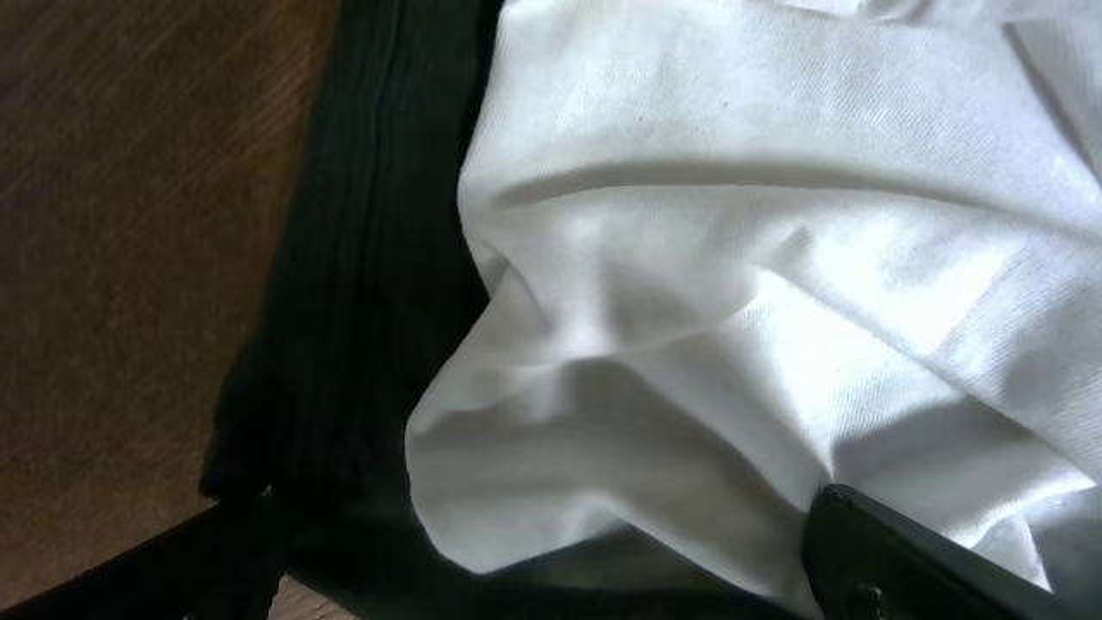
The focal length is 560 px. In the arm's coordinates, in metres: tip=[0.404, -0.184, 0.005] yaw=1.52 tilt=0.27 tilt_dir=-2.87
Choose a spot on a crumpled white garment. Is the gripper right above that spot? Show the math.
Crumpled white garment: at (741, 295)
Going straight down, the gripper lands at: (544, 512)
Error right in the image ~ 0.030 m
Error up in the image ~ 0.038 m
Image right, in the arm's axes = (cos(yaw), sin(yaw)) = (cos(1.52), sin(1.52)) = (0.051, 0.999)
Image up, in the arm's axes = (-sin(yaw), cos(yaw)) = (-0.999, 0.051)
Move = error right * image right + error up * image up = 0.030 * (0.051, 0.999) + 0.038 * (-0.999, 0.051) = (-0.036, 0.032) m
Target = tip + move = (0.404, -0.184) + (-0.036, 0.032) = (0.368, -0.152) m
Distance to move = sqrt((-0.036)**2 + 0.032**2) = 0.048 m
Lined up (within 0.02 m)? 0.048 >= 0.02, so no
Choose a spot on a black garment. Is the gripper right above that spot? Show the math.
Black garment: at (360, 259)
Going straight down, the gripper lands at: (544, 512)
Error right in the image ~ -0.035 m
Error up in the image ~ 0.041 m
Image right, in the arm's axes = (cos(yaw), sin(yaw)) = (cos(1.52), sin(1.52)) = (0.051, 0.999)
Image up, in the arm's axes = (-sin(yaw), cos(yaw)) = (-0.999, 0.051)
Move = error right * image right + error up * image up = -0.035 * (0.051, 0.999) + 0.041 * (-0.999, 0.051) = (-0.043, -0.033) m
Target = tip + move = (0.404, -0.184) + (-0.043, -0.033) = (0.361, -0.217) m
Distance to move = sqrt((-0.043)**2 + (-0.033)**2) = 0.054 m
Lined up (within 0.02 m)? 0.054 >= 0.02, so no
